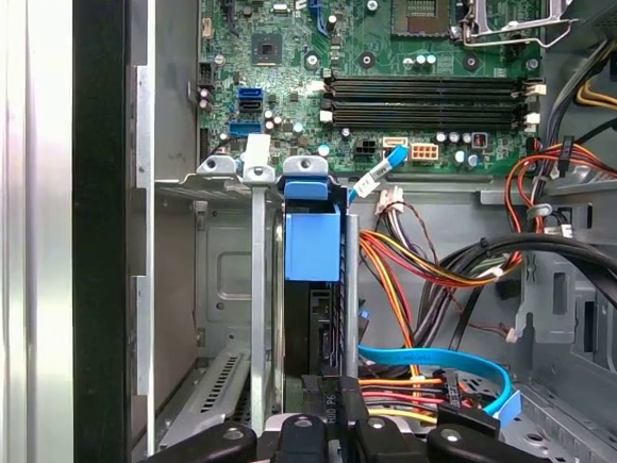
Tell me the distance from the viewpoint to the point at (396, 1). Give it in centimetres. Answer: Its depth is about 29.9 cm.
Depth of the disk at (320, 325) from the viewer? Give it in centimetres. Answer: That's 17.0 cm.
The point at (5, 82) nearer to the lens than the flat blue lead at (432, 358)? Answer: No
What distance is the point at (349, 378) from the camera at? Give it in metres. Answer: I'd estimate 0.144 m.
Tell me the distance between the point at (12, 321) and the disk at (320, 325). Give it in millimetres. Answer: About 283 mm, straight-line.
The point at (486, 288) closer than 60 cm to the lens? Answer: Yes
